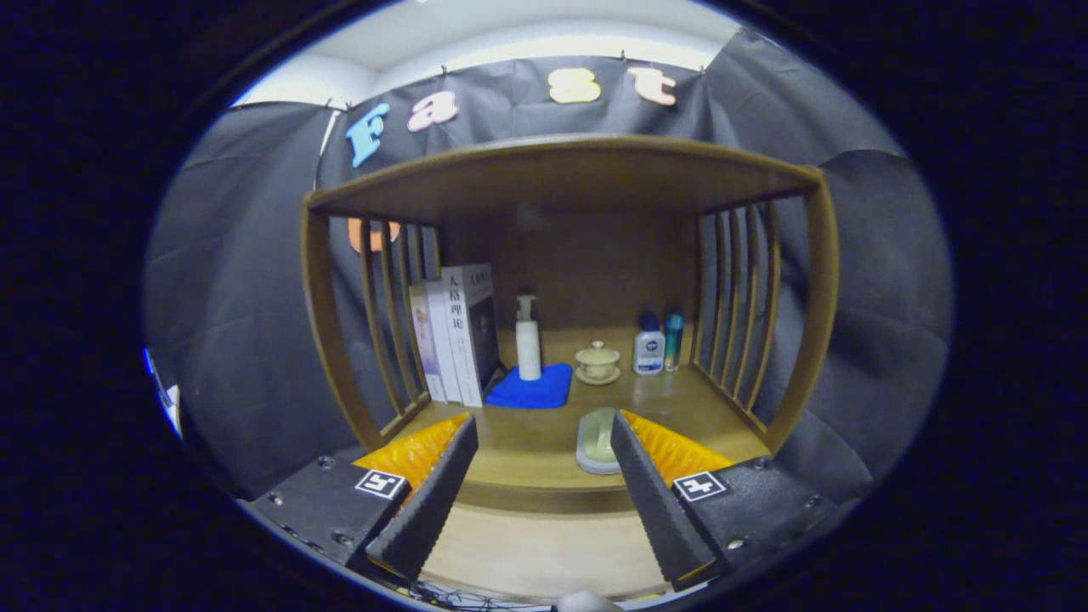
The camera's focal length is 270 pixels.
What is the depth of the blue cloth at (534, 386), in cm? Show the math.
Physical span ≈ 13.9 cm
Edges: (492, 388), (570, 385)
Span in the image = sqrt((570 - 492)^2 + (388 - 385)^2) = 78 px
Distance = focal length * physical span / span in the image = 270 * 13.9 / 78 = 48.1 cm
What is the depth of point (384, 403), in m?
0.994
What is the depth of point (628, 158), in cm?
21.0
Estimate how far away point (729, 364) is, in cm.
38.7
